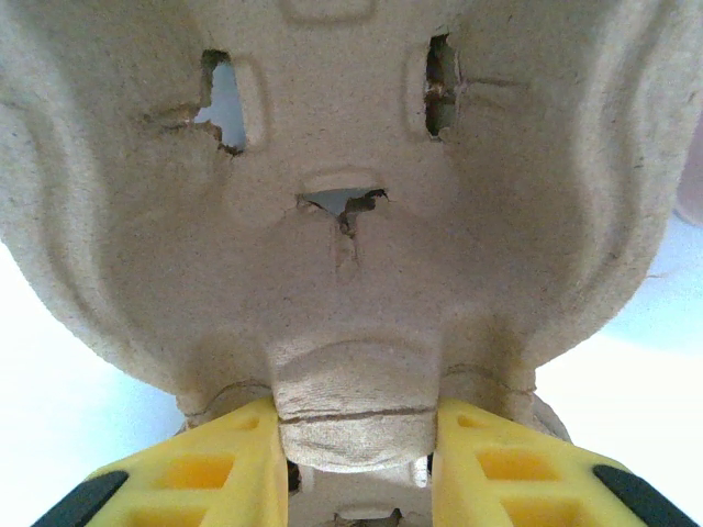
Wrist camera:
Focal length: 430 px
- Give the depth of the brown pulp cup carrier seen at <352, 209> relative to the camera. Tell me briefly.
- The camera is 9.6cm from the brown pulp cup carrier seen at <352, 209>.
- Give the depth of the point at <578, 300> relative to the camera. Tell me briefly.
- The camera is 7.4cm from the point at <578, 300>.
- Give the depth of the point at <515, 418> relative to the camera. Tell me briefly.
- The camera is 8.8cm from the point at <515, 418>.
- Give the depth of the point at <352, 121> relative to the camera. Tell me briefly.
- The camera is 9.0cm from the point at <352, 121>.
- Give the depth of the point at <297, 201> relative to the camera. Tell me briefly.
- The camera is 9.7cm from the point at <297, 201>.
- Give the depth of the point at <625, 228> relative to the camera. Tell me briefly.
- The camera is 6.9cm from the point at <625, 228>.
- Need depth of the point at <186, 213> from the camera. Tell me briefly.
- Its depth is about 8.6cm.
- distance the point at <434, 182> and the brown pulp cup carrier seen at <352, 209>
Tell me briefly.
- About 1.9cm.
